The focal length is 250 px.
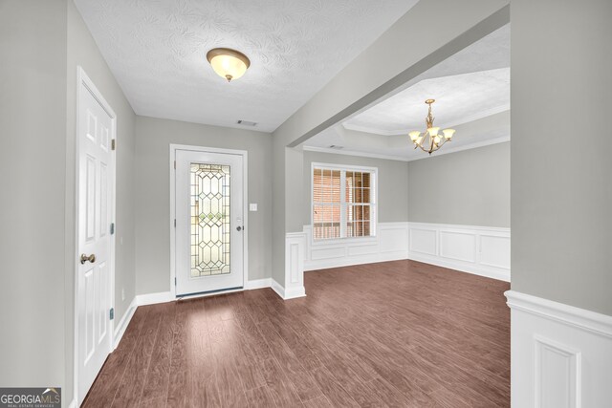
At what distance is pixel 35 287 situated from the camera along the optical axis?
141 cm

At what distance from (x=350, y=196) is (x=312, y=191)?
1056 millimetres

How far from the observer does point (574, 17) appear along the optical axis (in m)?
0.94

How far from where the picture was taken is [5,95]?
1363mm

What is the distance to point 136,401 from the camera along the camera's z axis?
1.79 m

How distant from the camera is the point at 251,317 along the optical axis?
3.12 metres

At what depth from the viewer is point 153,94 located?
2865mm

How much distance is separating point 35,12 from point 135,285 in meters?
3.04

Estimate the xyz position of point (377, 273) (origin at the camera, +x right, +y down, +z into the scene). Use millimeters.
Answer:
(1439, 1410, 5145)

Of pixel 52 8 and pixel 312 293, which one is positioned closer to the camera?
pixel 52 8

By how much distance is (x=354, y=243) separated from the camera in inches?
231

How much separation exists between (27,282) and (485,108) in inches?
211

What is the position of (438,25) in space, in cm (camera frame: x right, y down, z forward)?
(76, -102, 145)

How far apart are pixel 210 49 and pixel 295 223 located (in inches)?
97.6

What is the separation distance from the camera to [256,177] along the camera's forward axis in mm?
4203

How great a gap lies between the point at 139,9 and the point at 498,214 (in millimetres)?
5770

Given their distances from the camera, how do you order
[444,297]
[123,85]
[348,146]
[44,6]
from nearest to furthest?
[44,6]
[123,85]
[444,297]
[348,146]

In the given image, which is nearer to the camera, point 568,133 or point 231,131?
point 568,133

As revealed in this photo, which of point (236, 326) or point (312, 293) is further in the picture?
point (312, 293)

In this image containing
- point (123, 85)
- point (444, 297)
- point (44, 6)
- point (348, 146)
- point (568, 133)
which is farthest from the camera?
point (348, 146)

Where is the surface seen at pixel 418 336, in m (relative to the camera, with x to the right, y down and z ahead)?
(1.17, 1.39, 2.66)

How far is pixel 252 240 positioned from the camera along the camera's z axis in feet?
13.7

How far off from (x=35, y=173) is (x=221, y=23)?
147 cm
